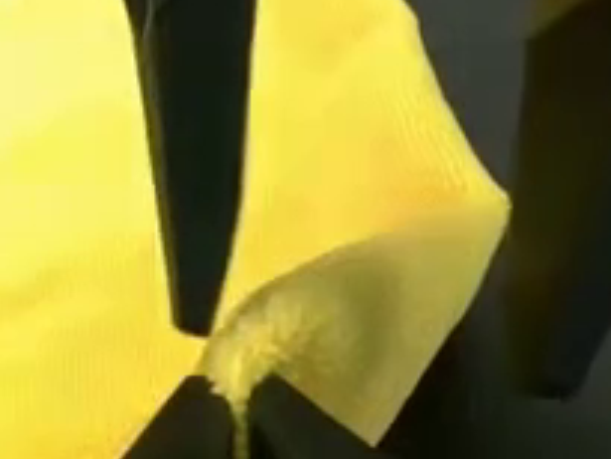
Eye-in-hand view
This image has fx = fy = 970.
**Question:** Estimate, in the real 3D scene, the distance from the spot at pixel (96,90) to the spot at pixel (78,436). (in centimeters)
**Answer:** 11.7 cm.

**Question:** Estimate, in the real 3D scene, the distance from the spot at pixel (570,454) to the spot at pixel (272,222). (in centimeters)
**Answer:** 9.2 cm.

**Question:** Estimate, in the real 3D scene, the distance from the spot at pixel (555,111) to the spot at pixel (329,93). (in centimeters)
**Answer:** 15.9 cm.

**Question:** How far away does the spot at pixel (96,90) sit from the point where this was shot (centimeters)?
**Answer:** 29.8 cm.

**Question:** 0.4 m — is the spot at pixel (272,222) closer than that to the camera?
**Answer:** Yes.

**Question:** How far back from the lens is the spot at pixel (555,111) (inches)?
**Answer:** 5.1 in.

